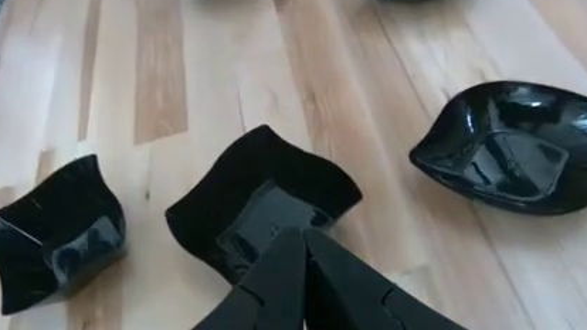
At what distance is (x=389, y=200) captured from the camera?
26.7 cm

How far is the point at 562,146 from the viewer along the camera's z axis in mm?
238

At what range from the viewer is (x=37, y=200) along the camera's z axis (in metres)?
0.290

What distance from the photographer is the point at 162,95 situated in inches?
13.91

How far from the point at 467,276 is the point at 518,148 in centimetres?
7.1

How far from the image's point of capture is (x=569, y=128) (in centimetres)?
24.3

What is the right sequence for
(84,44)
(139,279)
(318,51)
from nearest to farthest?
1. (139,279)
2. (318,51)
3. (84,44)

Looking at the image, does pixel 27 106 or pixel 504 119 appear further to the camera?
pixel 27 106

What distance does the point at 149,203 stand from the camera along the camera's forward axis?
301 millimetres

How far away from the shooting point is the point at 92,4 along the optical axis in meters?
0.454

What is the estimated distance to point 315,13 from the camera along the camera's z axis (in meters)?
0.368

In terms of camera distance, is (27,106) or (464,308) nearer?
(464,308)

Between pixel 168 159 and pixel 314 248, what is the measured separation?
0.244m

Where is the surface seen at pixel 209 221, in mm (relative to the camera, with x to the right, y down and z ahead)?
(-50, 33, 269)

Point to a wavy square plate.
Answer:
[261, 206]

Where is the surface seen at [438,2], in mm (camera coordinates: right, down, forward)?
(107, -121, 350)

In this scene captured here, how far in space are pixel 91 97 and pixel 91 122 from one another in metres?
0.030

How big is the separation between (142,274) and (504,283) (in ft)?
0.652
